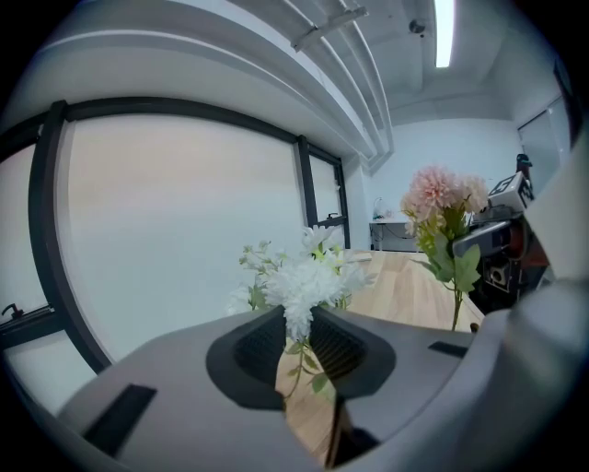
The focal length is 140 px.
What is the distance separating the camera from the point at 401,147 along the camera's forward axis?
1.926m

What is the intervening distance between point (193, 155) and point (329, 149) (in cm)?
145.3

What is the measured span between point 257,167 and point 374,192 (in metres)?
2.381

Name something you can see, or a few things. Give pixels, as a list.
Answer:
- white blooms (305, 276)

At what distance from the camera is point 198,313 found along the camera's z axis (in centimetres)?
61.6

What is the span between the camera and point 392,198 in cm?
224.8

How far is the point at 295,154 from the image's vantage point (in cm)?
117.9

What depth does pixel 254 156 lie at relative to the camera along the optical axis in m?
0.873

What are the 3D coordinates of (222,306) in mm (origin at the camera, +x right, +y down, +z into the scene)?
(-433, 418, 725)

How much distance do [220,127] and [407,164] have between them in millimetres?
2887

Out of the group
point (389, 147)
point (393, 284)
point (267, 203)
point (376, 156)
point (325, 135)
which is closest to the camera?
point (393, 284)

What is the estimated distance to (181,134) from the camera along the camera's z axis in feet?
1.675

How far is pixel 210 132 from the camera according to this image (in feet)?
2.054

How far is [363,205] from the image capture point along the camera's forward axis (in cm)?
177.9

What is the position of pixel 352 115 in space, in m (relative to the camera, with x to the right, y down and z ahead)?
(0.585, -1.238, 1.093)

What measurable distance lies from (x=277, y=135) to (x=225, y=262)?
102.8cm

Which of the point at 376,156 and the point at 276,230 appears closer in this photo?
the point at 276,230

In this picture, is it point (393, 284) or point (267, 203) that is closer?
point (393, 284)
